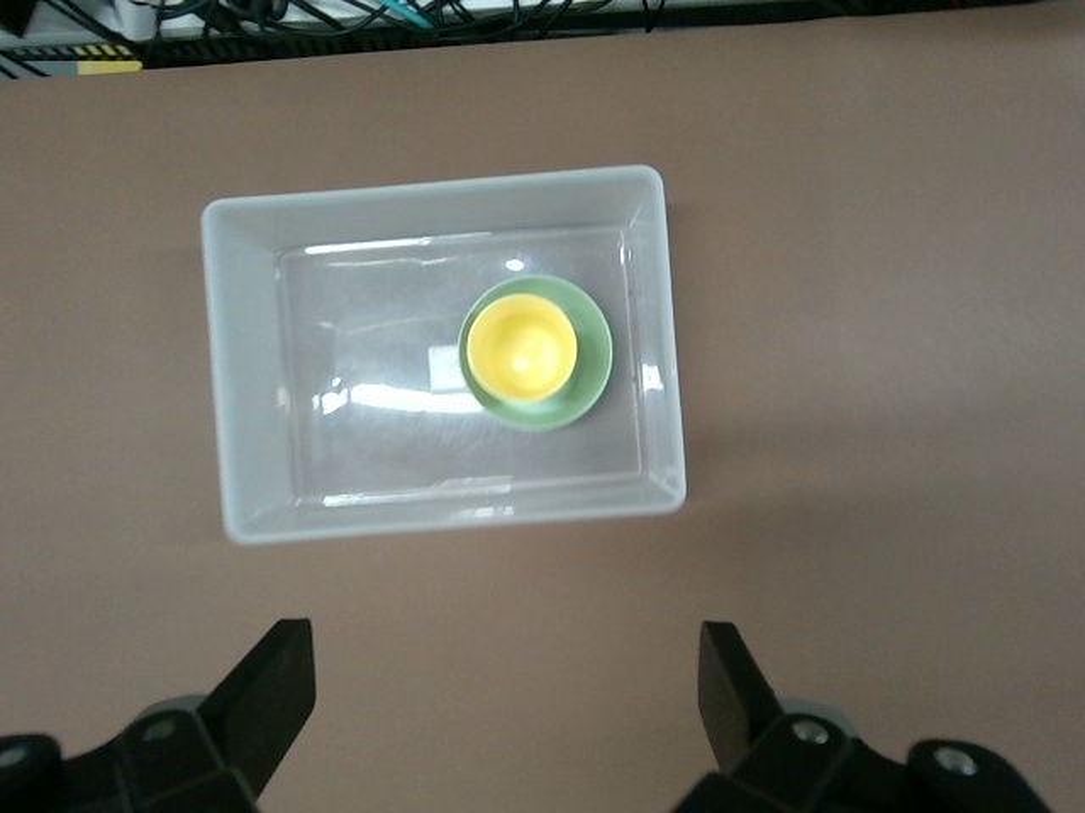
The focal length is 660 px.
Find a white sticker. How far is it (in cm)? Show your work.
Position in the image: (446, 376)
Endpoints: (447, 346), (447, 390)
Size in pixels = 390 - 346 = 44 px
True size ≈ 3.7 cm
Depth = focal length × true size / size in pixels = 660 × 3.7 / 44 = 55.5 cm
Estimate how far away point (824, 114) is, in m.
0.560
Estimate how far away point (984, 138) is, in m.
0.559
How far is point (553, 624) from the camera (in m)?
0.550
